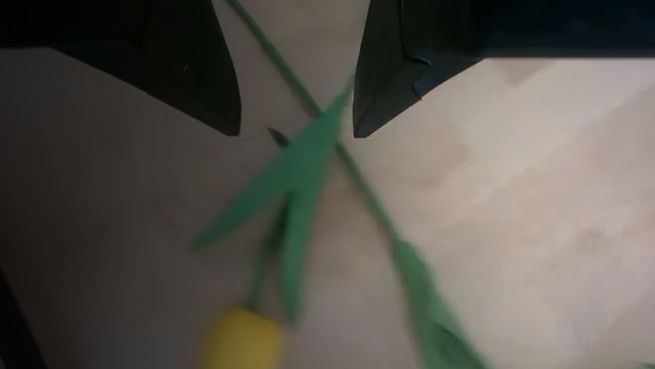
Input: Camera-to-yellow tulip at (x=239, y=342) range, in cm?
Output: 13.3
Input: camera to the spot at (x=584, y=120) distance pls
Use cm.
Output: 21.1
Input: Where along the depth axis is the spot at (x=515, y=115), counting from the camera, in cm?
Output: 20.5
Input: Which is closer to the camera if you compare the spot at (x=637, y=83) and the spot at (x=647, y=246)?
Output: spot at (x=647, y=246)
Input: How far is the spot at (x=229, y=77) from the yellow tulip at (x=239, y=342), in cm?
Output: 10.3
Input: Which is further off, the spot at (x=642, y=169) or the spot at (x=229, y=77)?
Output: spot at (x=642, y=169)
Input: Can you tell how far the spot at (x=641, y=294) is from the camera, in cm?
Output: 18.6
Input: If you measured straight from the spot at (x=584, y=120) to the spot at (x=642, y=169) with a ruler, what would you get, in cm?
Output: 4.6
